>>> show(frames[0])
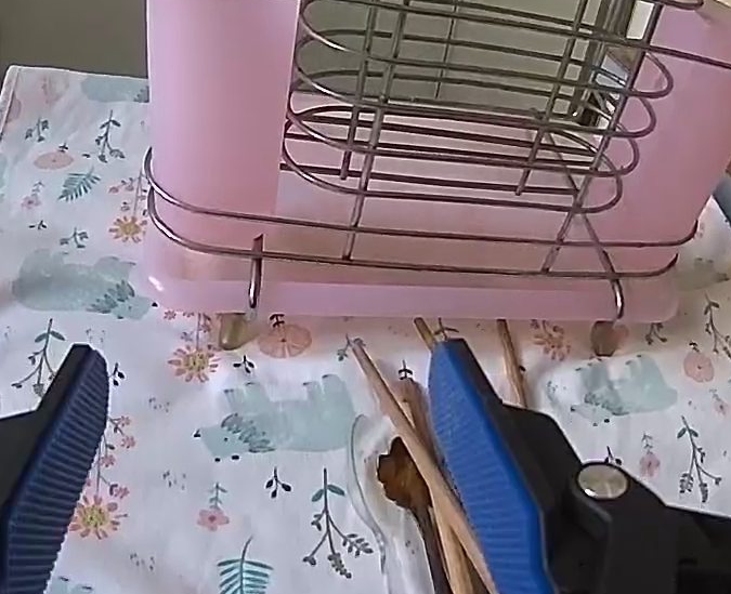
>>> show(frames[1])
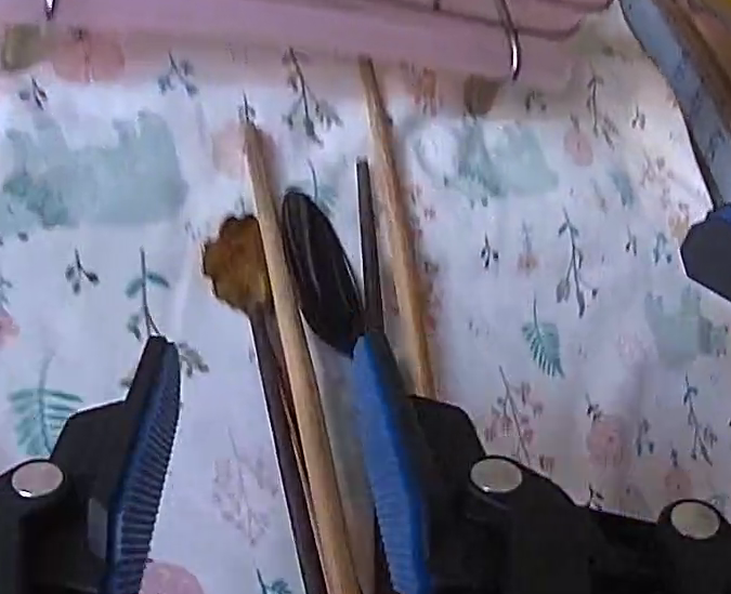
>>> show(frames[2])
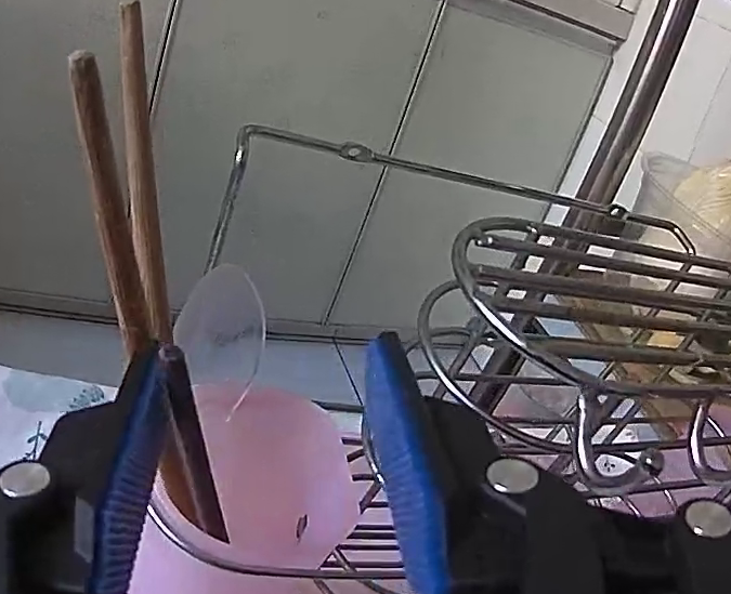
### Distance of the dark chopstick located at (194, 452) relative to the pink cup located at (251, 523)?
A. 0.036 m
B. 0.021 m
A

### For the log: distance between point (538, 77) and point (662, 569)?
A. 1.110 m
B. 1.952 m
A

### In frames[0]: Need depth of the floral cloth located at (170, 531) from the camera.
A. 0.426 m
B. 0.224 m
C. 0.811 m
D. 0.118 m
B

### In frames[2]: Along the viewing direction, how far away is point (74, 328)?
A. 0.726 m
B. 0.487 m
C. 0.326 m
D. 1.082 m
D

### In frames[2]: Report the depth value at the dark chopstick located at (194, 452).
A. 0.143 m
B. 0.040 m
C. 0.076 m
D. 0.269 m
A

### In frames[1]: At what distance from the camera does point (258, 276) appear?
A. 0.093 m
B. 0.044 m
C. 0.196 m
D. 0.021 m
C

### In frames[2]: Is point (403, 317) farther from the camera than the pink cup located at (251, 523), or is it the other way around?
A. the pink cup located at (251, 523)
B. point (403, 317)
B

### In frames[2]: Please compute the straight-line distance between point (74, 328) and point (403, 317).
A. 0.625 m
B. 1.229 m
A

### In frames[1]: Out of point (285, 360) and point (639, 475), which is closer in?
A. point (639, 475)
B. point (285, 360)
B

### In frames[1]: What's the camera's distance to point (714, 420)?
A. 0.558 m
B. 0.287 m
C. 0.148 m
B

